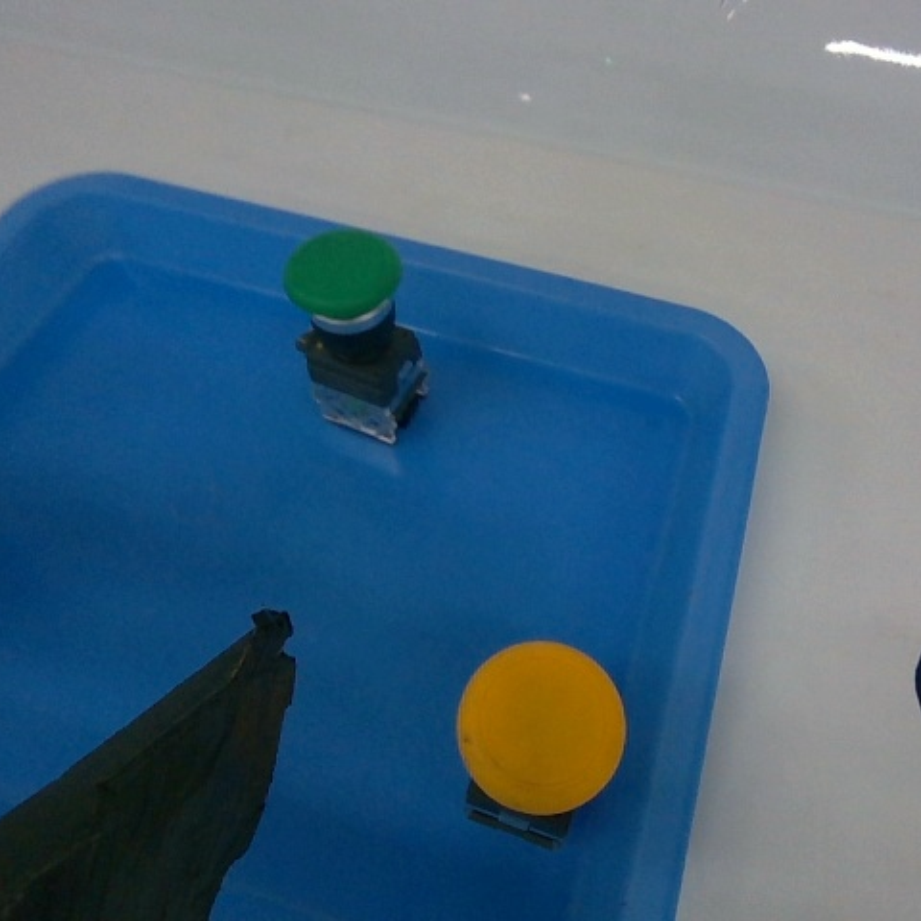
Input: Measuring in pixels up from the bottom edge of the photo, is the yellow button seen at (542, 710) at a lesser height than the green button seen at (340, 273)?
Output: Yes
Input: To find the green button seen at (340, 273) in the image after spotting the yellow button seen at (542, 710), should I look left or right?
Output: Left
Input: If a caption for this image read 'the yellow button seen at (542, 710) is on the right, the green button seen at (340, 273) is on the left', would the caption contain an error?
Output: No
